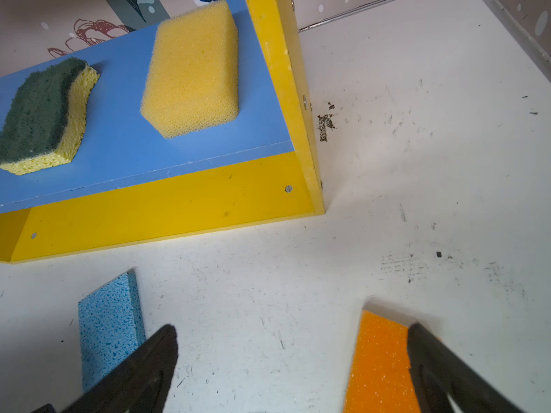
The spot at pixel x=377, y=275 and the orange sponge seen at x=382, y=358 are 0.073 m apart.
The orange sponge seen at x=382, y=358 appears at a camera distance of 0.204 m.
In camera coordinates, the spot at pixel x=81, y=120 has a depth of 0.240 m.
The camera sees the spot at pixel x=304, y=247 at a depth of 0.281 m.
The range from the camera to the spot at pixel x=377, y=275 is 0.247 m.
